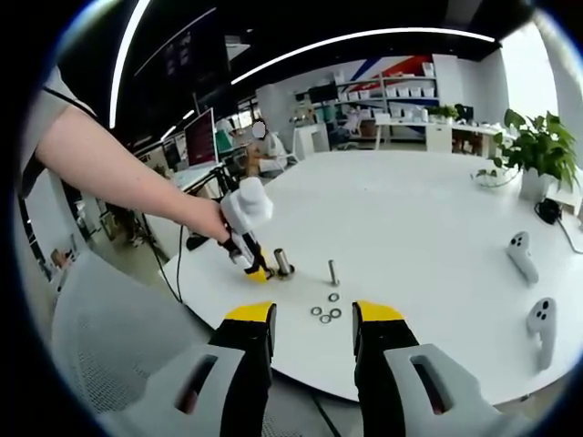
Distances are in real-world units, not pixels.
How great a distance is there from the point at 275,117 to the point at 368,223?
596.1 centimetres

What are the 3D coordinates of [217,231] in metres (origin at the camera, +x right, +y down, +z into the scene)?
(-0.148, 0.020, 0.294)

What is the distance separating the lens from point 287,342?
253mm

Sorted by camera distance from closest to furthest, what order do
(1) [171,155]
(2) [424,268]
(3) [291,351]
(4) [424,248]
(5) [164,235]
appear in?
(3) [291,351] → (2) [424,268] → (4) [424,248] → (5) [164,235] → (1) [171,155]

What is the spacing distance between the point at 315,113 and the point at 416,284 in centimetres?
460.4

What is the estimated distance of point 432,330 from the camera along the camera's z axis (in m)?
0.21

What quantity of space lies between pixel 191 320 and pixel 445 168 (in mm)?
1048

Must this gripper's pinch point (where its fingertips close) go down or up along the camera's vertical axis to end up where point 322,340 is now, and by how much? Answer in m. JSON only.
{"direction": "down", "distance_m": 0.126}

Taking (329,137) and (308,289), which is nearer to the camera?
(308,289)

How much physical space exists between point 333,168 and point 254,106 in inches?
232.84

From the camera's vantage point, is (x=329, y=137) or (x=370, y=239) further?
(x=329, y=137)

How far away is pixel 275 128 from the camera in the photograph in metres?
5.50

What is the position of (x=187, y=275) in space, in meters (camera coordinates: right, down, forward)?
(-0.330, 0.155, 0.442)

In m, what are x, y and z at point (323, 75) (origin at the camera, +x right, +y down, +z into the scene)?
(0.512, -4.359, 4.623)

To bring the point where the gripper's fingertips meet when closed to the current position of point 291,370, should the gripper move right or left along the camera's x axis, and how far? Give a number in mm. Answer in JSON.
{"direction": "left", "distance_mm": 34}

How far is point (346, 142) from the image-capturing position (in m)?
4.47

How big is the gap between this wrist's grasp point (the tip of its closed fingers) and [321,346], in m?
0.17

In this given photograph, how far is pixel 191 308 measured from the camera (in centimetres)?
33.8

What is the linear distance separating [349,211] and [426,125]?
2765 millimetres

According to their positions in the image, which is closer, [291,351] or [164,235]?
[291,351]

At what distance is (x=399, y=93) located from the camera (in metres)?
3.92

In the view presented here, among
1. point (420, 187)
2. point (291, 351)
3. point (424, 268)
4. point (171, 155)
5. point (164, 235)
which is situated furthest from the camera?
point (171, 155)

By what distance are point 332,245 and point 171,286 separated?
445mm

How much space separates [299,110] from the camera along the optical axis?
14.722ft

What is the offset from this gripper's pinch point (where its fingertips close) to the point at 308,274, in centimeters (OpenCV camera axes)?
(-0.8, 5.5, 24.7)

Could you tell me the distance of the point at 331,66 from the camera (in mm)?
4392

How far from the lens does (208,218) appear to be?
28.4 cm
